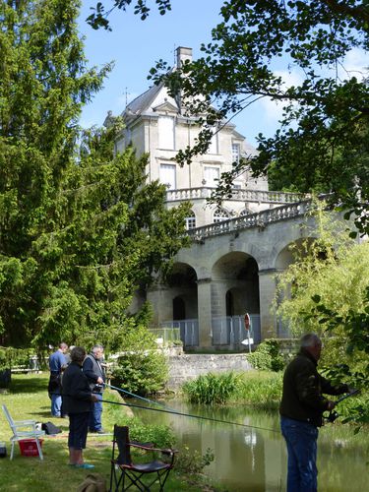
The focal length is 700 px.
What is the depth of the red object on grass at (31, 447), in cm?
885.2
